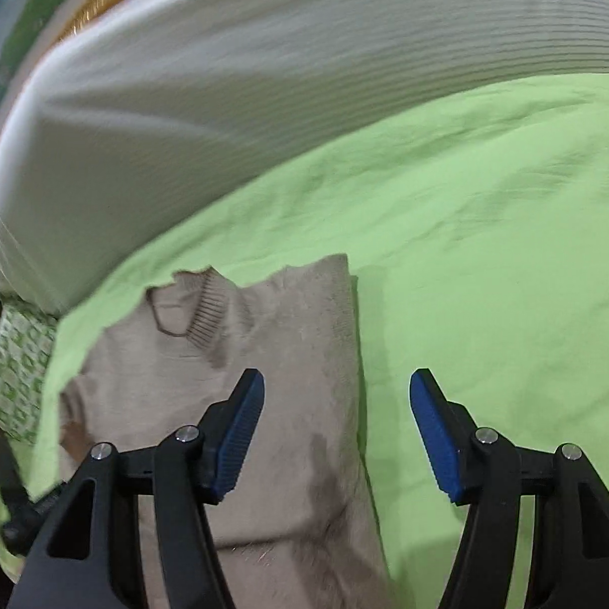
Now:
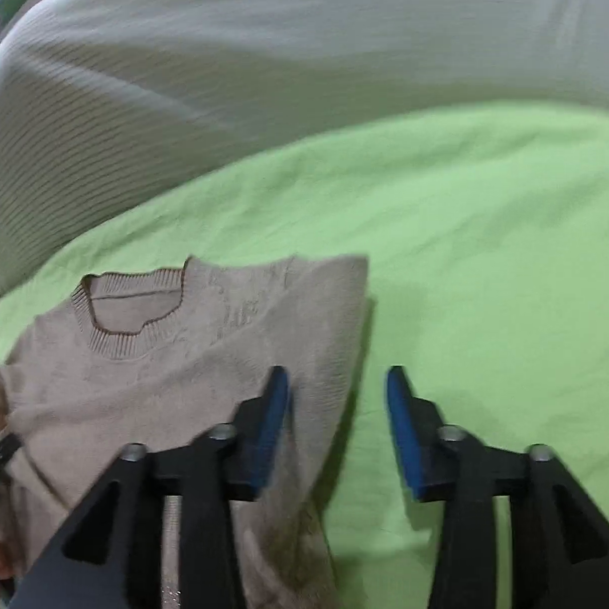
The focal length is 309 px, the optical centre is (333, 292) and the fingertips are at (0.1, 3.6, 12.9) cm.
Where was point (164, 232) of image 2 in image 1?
[214, 239]
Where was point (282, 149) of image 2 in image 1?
[306, 154]
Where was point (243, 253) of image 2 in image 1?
[287, 252]
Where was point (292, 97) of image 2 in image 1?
[307, 107]
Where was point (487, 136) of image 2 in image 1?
[486, 117]
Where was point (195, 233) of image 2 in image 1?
[242, 237]
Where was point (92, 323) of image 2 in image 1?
[157, 327]
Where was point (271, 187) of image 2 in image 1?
[302, 190]
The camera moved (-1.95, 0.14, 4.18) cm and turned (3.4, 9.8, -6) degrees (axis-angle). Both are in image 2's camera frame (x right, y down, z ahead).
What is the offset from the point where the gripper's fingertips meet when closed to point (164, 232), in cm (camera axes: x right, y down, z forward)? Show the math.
In image 1: (214, 239)
Lens distortion: too large to triangulate
Depth by eye ≈ 27.2 cm
Right of the camera ≈ -16.9 cm
Down from the camera ≈ -6.0 cm
From the fingertips = (right, down, depth) - fingertips = (-16.9, -6.0, 27.2) - (0.1, 3.6, 12.9) = (-17.0, -9.6, 14.3) cm
Is that point where the fingertips would close? no
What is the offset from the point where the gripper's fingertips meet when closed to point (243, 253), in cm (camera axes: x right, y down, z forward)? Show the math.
In image 1: (287, 252)
Lens distortion: too large to triangulate
Depth by eye ≈ 23.4 cm
Right of the camera ≈ -7.1 cm
Down from the camera ≈ -3.0 cm
From the fingertips = (right, down, depth) - fingertips = (-7.1, -3.0, 23.4) - (0.1, 3.6, 12.9) = (-7.2, -6.6, 10.5) cm
Is that point where the fingertips would close? no
